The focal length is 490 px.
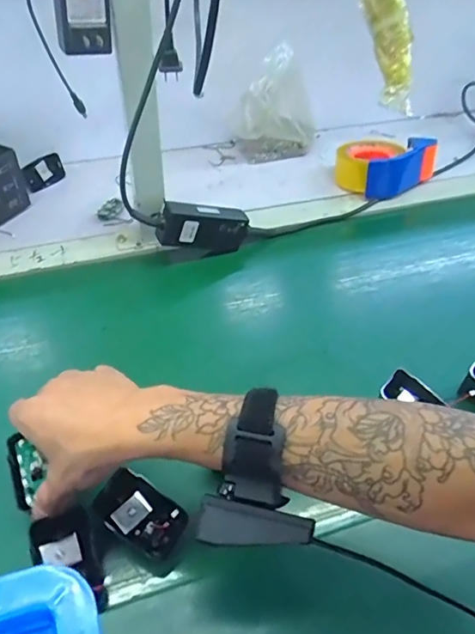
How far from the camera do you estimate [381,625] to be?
1.188 ft

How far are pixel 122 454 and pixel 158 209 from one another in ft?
1.195

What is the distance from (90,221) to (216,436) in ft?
1.576

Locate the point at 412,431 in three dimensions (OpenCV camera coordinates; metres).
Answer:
(0.097, 0.063, 0.280)

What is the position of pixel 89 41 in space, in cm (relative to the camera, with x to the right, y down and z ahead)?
(-14.0, -26.1, 44.5)

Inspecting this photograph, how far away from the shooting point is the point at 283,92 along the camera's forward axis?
2.476 ft

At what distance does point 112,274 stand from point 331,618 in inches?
23.90

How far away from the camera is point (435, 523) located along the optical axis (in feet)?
0.936

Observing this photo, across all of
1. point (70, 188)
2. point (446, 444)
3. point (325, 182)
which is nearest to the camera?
point (446, 444)

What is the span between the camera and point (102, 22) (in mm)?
451

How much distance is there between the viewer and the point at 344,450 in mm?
283

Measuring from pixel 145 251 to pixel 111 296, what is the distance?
246 millimetres

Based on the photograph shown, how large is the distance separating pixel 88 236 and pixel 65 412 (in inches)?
15.17

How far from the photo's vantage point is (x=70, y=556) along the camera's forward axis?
372 mm

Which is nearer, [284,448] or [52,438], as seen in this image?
[284,448]

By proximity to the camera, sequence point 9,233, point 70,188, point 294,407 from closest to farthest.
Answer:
point 294,407 → point 9,233 → point 70,188

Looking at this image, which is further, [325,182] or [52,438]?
[325,182]

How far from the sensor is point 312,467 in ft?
0.946

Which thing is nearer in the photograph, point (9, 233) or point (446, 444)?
point (446, 444)

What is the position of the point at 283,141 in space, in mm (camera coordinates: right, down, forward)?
(80, -305, 835)

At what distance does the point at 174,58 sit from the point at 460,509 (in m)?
0.506

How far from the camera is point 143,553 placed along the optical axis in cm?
38.2

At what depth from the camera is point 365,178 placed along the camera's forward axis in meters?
0.738
